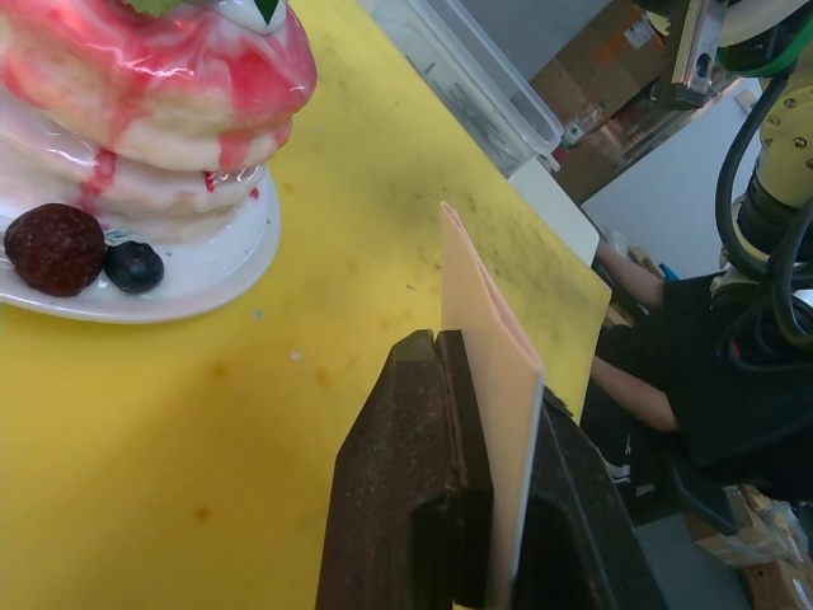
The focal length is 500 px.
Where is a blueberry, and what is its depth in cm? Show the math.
Position in the image: (134, 267)
Endpoints: (134, 242), (134, 292)
Size in the image = 292 − 242 = 50 px
Real size ≈ 1.2 cm
Distance from the camera = focal length × real size ÷ size in the image = 500 × 1.2 ÷ 50 = 12.0 cm
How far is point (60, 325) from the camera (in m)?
0.12
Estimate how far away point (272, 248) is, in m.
0.17
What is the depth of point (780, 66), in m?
0.20
